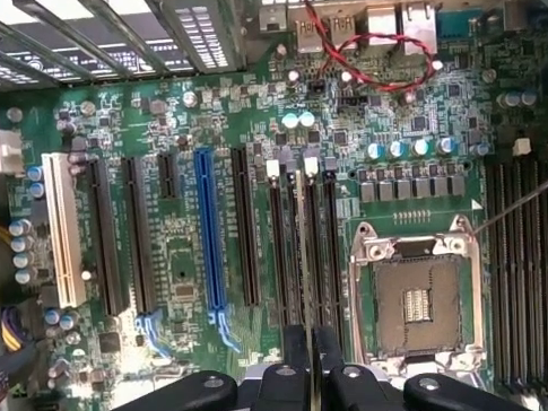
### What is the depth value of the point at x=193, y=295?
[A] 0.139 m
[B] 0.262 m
B

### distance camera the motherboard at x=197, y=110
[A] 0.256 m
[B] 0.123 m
A

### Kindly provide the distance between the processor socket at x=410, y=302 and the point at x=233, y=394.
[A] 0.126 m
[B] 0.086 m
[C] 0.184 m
C

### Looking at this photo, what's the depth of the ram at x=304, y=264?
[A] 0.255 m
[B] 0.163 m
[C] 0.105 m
A

